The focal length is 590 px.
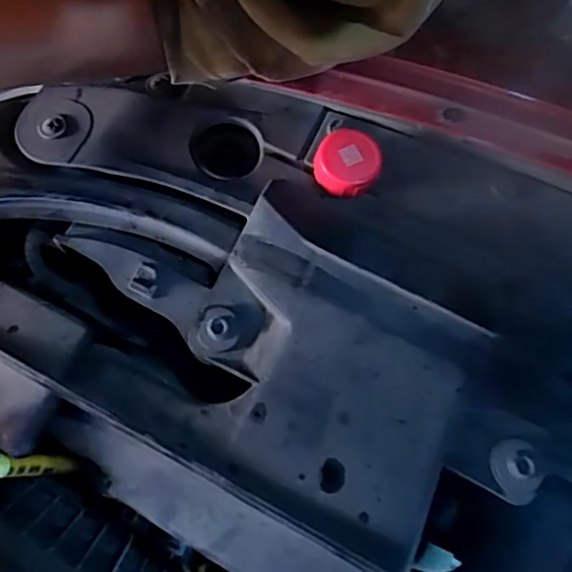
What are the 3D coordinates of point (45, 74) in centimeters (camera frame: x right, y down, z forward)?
(-10.7, -9.3, 23.8)

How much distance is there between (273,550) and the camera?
1.007ft

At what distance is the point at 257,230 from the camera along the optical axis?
1.150 ft

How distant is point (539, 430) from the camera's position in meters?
0.340

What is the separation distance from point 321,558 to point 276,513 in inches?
1.07

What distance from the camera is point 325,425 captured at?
317 mm

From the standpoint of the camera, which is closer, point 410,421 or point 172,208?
point 410,421

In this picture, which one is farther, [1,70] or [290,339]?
[290,339]

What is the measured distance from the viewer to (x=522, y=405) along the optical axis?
341 mm

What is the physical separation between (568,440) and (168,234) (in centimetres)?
24.5

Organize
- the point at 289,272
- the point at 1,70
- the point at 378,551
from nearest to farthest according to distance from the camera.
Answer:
1. the point at 1,70
2. the point at 378,551
3. the point at 289,272

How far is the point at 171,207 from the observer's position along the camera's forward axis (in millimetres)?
359

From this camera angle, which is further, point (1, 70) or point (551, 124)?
point (551, 124)

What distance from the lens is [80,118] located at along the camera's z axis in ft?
1.155

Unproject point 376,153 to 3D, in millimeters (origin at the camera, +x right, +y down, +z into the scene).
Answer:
(55, -84, 365)

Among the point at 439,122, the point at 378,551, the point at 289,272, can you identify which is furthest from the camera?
the point at 439,122

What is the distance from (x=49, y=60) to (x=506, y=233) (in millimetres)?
298

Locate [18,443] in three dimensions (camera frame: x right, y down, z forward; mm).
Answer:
(-142, 80, 318)

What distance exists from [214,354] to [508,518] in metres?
0.193

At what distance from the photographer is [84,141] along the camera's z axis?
1.140ft

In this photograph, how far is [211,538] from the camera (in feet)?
1.021

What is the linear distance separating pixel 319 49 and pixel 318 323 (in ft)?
0.486

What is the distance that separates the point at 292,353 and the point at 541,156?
0.725ft
